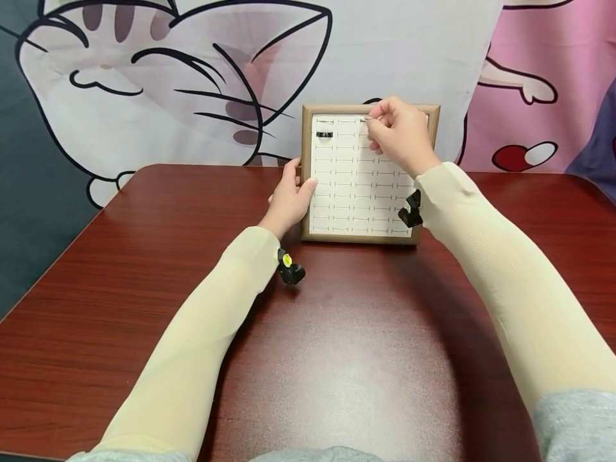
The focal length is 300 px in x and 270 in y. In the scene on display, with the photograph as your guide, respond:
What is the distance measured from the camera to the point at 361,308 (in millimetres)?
429

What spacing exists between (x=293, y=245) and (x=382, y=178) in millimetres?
194

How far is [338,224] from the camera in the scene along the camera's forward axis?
1.628ft

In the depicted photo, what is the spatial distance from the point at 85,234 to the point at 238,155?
350 millimetres

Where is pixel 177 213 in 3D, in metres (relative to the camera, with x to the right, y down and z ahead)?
(-0.266, -0.039, 0.605)

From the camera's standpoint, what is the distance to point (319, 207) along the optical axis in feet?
1.608

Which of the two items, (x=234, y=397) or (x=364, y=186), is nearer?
(x=234, y=397)

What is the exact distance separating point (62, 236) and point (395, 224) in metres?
0.588

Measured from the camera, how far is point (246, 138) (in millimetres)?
644

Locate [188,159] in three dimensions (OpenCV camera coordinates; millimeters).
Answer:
(-281, -188, 702)

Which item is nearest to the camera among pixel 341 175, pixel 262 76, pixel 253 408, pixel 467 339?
pixel 253 408

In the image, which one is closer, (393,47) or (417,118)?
(417,118)

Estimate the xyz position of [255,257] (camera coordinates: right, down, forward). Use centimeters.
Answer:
(-6.6, 3.7, 37.4)

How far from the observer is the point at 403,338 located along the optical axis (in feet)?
1.295

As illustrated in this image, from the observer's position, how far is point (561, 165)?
2.114ft

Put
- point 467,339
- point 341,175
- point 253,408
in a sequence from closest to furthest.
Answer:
point 253,408 → point 467,339 → point 341,175

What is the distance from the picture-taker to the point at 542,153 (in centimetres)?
62.7

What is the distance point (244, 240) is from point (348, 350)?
20.5cm

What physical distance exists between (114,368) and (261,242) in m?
0.258

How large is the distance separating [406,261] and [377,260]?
47 millimetres

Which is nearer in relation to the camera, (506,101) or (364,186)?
(364,186)

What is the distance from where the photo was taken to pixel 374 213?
484 millimetres

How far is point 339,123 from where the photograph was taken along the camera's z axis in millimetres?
446
